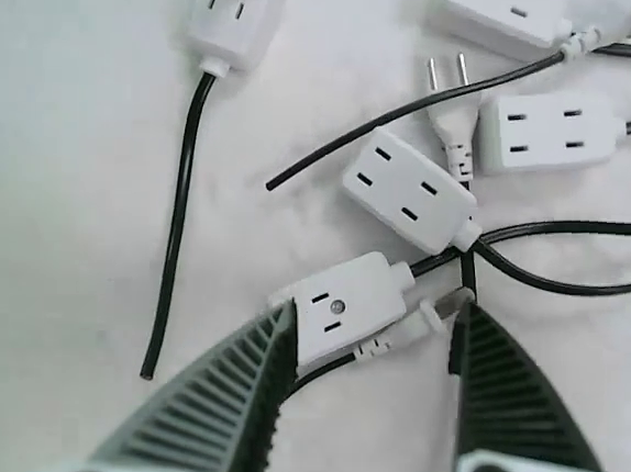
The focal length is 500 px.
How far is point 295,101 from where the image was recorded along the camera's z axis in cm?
21.8

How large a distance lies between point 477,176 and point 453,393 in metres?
0.093

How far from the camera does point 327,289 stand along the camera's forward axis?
194mm

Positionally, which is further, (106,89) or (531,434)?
(106,89)

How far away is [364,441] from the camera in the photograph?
0.211 metres

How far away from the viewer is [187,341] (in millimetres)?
215

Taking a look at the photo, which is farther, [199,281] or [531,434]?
[199,281]

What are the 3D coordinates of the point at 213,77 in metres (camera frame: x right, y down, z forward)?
(-0.044, -0.069, 0.215)

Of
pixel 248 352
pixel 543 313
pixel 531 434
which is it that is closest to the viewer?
pixel 531 434

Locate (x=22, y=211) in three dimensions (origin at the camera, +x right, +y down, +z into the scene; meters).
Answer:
(-0.128, -0.011, 0.221)

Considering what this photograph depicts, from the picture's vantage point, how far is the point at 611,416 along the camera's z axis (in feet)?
0.678

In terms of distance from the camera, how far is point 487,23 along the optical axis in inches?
7.92

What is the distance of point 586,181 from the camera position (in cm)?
21.1

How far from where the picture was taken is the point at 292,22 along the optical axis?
0.719ft

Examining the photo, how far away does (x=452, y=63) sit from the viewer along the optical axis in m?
0.215

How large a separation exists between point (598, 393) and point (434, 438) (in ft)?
0.233

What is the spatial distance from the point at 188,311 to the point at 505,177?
0.148 meters

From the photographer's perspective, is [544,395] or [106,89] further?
[106,89]

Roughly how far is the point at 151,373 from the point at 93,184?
0.085 metres

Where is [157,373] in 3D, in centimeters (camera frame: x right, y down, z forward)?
(-6.7, 5.9, 21.5)

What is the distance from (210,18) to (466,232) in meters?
0.137

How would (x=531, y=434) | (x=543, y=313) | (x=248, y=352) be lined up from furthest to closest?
(x=543, y=313), (x=248, y=352), (x=531, y=434)

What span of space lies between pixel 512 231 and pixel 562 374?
6.4cm
